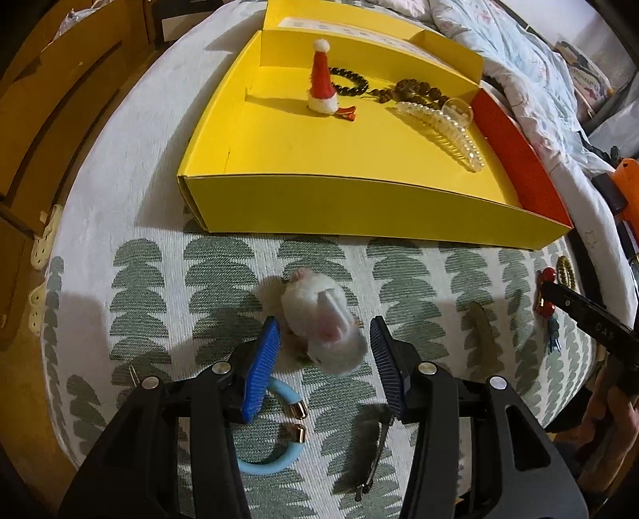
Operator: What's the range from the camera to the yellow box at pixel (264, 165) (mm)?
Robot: Approx. 176 mm
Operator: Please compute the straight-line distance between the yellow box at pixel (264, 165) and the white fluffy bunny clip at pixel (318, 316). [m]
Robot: Approx. 0.125 m
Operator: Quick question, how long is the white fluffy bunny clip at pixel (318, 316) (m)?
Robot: Approx. 0.063 m
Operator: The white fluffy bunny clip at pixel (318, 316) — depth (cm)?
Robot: Approx. 11.1 cm
